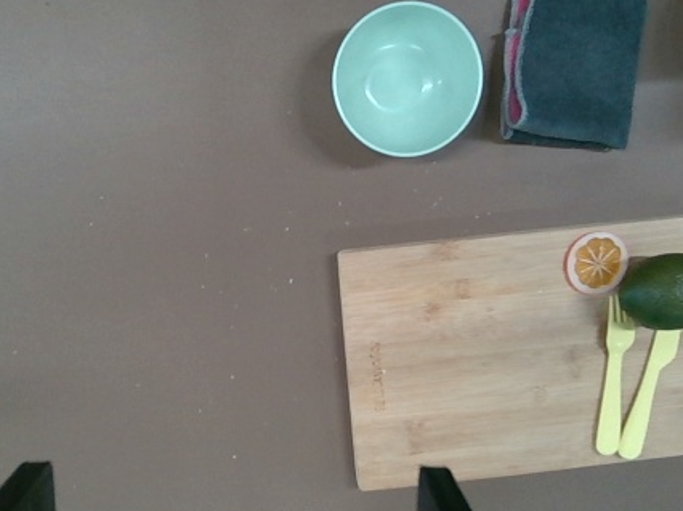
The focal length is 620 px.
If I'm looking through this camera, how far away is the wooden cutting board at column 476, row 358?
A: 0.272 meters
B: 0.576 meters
B: 0.576 meters
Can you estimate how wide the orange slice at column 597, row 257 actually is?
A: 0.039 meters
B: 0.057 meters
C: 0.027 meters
B: 0.057 meters
